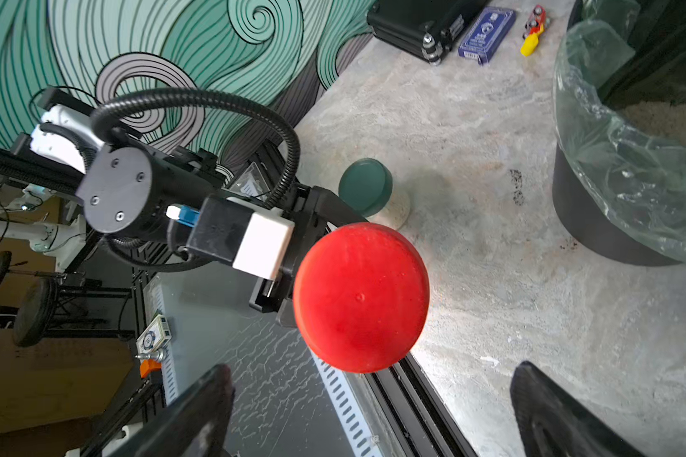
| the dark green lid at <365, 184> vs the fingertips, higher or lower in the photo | higher |
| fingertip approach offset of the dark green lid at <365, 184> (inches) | 12.7 |
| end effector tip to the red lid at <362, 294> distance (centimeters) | 3.4 |
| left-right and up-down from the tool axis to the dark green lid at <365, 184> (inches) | 0.1 left / 2.2 down |
